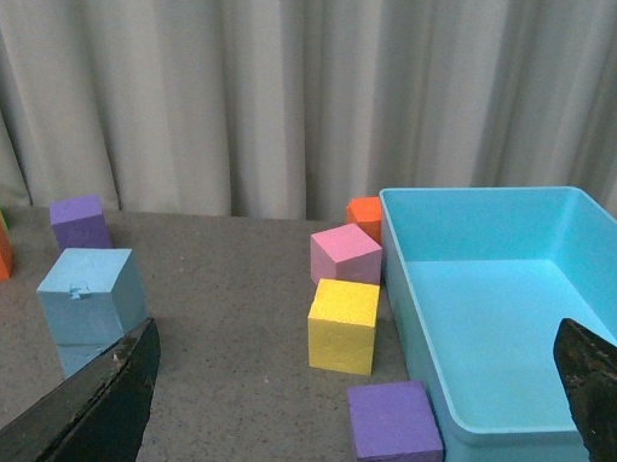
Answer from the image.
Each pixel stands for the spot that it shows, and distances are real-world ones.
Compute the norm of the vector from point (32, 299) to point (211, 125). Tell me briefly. The distance of point (32, 299) from point (211, 125) is about 0.300 metres.
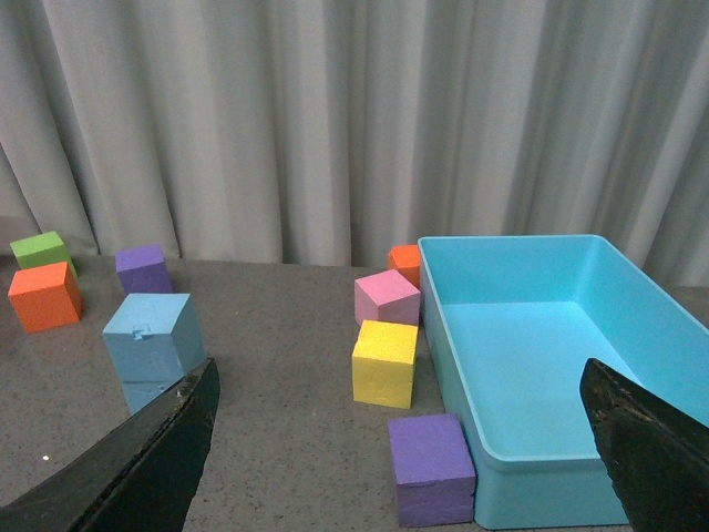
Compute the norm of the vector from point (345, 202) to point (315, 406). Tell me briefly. The distance of point (345, 202) from point (315, 406) is about 0.316 metres.
